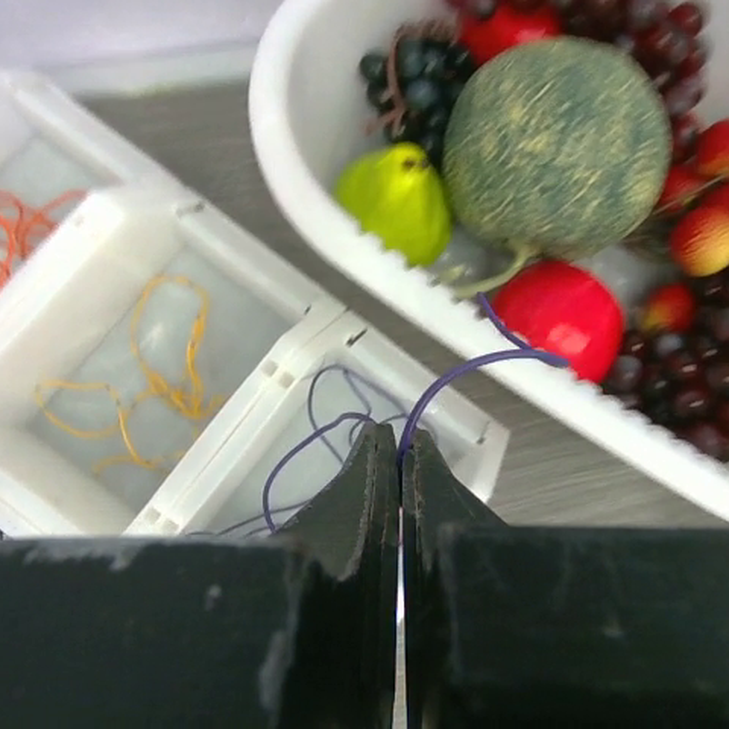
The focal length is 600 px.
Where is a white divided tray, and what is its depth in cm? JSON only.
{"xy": [3, 129], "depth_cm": 35.2}
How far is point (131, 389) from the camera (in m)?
0.360
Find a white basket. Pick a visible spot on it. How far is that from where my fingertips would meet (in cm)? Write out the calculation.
Where the fingertips would meet: pixel (398, 441), depth ≈ 14.9 cm
White basket: pixel (56, 325), depth ≈ 30.9 cm
Ahead = object depth − fingertip depth = 30.9 − 14.9 = 16.0 cm
Right of the fingertips ≈ -18.2 cm
Down from the fingertips ≈ -4.0 cm
Distance = √(ahead² + right² + down²) = √(16.0² + (-18.2)² + (-4.0)²) = 24.6 cm
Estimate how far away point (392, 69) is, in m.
0.318
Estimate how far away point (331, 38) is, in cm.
28.3
